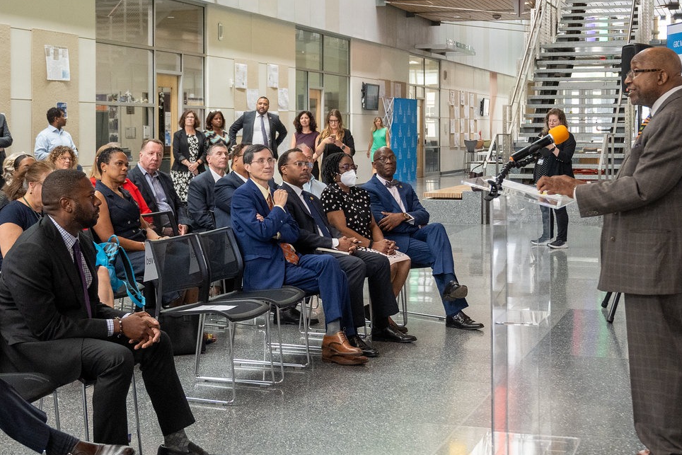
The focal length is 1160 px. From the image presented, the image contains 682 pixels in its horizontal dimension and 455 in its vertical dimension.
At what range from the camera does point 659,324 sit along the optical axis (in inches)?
194

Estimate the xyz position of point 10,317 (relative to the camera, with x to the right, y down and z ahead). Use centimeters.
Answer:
(-142, 38, 488)

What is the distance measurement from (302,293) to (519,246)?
2248mm

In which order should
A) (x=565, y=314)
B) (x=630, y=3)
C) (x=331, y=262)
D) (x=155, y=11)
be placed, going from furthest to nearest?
1. (x=630, y=3)
2. (x=155, y=11)
3. (x=565, y=314)
4. (x=331, y=262)

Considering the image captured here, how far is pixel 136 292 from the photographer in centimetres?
639

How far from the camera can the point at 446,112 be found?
37.0 m

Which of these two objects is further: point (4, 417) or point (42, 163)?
point (42, 163)

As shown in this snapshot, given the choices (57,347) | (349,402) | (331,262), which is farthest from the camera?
(331,262)

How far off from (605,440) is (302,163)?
11.5 ft

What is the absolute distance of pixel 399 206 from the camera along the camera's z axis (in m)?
9.29

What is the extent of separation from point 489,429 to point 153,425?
171cm

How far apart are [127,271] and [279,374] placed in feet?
4.92

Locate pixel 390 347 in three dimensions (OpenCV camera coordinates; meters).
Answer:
(0.34, 0.85, 8.32)

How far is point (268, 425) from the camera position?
19.5 feet

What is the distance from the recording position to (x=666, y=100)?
4.93m

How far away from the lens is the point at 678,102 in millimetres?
4892

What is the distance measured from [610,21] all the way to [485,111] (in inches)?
728

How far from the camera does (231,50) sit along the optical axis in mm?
21637

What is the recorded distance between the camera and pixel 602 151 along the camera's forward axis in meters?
19.4

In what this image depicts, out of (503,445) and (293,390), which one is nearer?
(503,445)

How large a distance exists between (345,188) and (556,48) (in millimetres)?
15862

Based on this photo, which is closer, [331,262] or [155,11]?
[331,262]

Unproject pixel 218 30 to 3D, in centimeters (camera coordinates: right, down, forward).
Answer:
(-222, -358, 2114)
